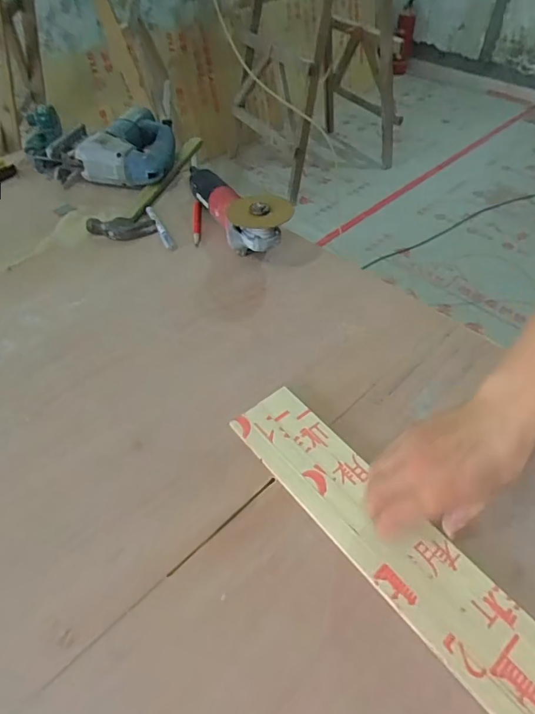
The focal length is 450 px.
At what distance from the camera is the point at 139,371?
1.845 ft

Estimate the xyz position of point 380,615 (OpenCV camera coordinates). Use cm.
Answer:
(9.9, 22.7, 39.3)

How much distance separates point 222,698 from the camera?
352 millimetres

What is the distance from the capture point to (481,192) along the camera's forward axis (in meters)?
2.15

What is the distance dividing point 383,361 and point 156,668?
404 millimetres

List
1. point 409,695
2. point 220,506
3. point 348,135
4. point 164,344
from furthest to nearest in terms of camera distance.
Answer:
point 348,135, point 164,344, point 220,506, point 409,695

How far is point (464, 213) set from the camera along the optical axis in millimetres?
2078

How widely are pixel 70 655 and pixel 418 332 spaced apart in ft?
1.72

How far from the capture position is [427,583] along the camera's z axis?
0.40 meters

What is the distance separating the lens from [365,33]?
1.80m

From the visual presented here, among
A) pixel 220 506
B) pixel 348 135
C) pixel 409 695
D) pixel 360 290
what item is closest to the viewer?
pixel 409 695

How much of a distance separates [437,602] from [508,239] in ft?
6.52

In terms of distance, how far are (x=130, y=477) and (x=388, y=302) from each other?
0.42 m

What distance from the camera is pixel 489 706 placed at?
0.34 m

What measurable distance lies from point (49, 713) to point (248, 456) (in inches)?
10.34

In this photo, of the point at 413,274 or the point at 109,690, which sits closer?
the point at 109,690

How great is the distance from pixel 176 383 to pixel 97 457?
124mm

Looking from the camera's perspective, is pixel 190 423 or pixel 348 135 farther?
pixel 348 135

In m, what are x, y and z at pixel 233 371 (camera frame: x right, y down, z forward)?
(-0.044, 0.018, 0.567)

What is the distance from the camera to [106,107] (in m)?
1.88

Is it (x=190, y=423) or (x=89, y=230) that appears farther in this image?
(x=89, y=230)

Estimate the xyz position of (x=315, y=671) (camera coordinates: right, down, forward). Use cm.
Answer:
(3.9, 25.9, 36.8)

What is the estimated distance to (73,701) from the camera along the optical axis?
351 millimetres
